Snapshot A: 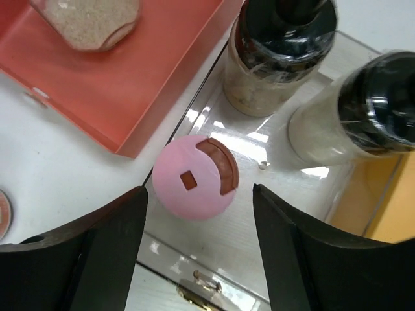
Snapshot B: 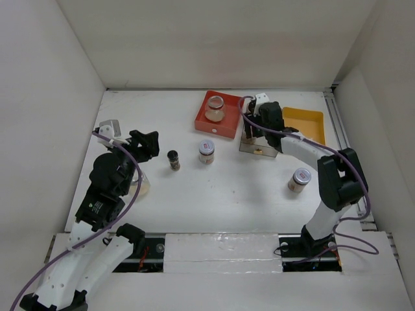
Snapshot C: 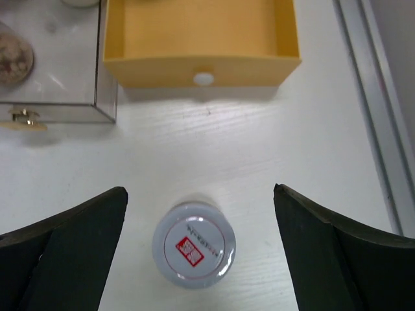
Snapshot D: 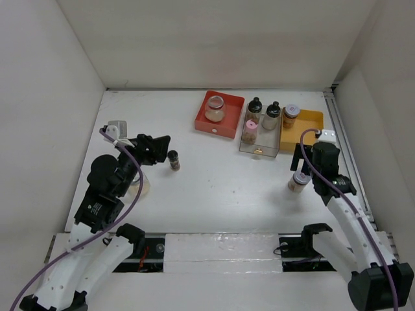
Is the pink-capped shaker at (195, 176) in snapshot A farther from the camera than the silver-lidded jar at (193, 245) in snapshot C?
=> no
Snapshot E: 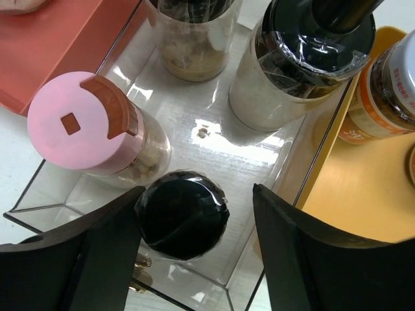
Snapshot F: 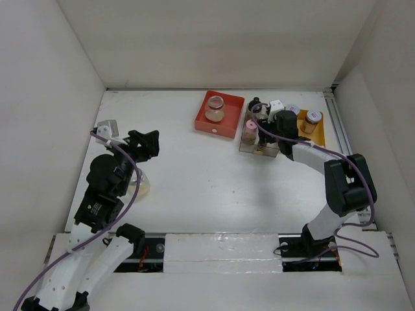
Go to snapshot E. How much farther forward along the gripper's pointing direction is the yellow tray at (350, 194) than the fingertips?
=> 40 mm
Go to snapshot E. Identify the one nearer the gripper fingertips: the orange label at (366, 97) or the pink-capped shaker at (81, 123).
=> the pink-capped shaker
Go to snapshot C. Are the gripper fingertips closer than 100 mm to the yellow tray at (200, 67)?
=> no
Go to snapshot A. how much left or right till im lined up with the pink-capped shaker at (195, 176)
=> left: 2 mm
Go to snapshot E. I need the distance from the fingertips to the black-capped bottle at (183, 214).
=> 39 mm
